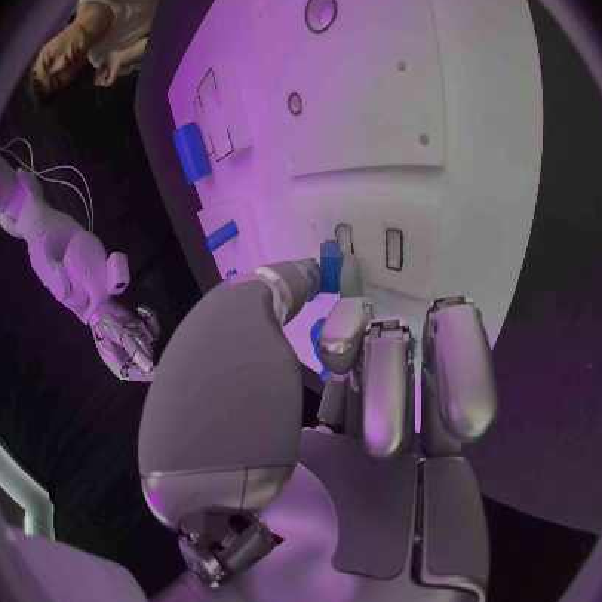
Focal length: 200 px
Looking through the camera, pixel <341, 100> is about 9.4 cm away.
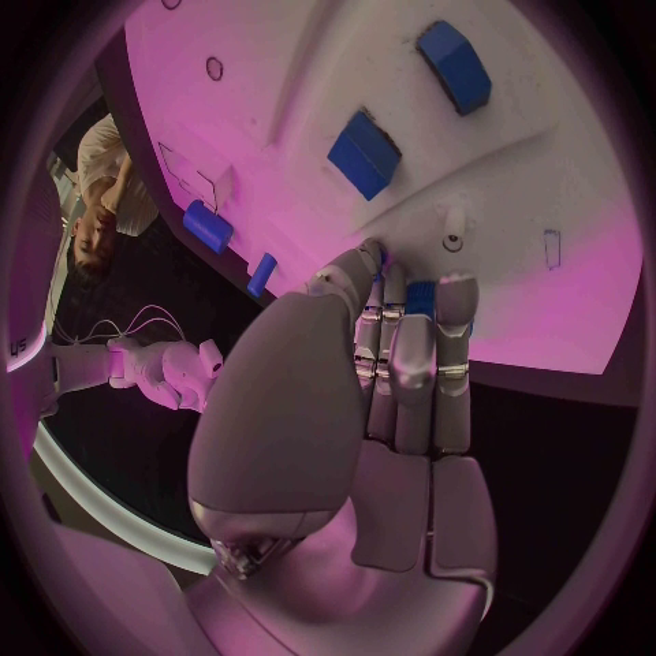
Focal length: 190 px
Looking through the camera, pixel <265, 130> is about 7.1 cm away.
